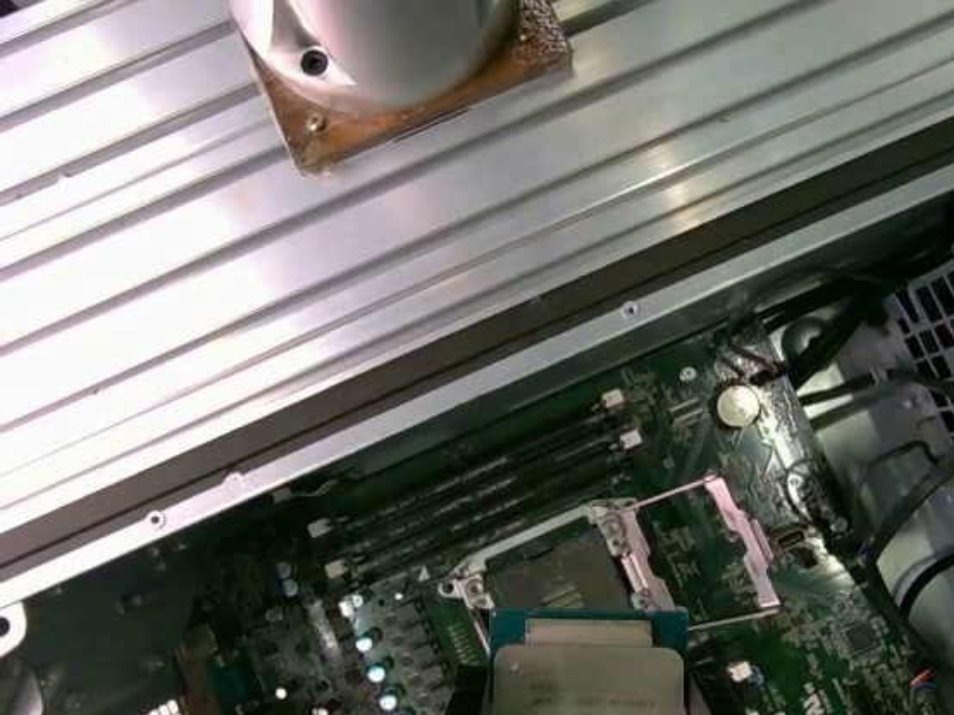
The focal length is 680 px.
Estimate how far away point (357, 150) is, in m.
0.358
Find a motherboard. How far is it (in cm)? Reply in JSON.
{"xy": [667, 483], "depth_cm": 32.5}
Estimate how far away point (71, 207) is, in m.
0.360
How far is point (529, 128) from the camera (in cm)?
36.3
